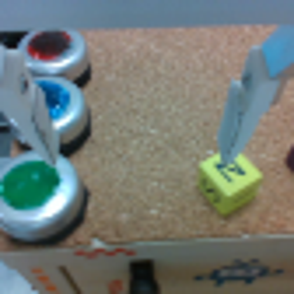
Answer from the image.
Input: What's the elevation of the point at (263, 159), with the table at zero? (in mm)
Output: It's 0 mm up.
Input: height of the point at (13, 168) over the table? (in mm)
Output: Its height is 41 mm.
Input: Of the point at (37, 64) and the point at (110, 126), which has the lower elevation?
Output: It's the point at (110, 126).
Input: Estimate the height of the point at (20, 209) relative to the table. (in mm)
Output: Its height is 36 mm.
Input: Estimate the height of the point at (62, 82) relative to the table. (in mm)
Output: It's 42 mm up.
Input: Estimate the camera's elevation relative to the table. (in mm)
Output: The camera is at 278 mm.
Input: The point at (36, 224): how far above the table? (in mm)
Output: Its height is 30 mm.
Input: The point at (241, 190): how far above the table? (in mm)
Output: Its height is 31 mm.
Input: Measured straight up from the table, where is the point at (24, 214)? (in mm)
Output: Its height is 35 mm.
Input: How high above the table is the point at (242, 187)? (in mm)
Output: It's 33 mm up.
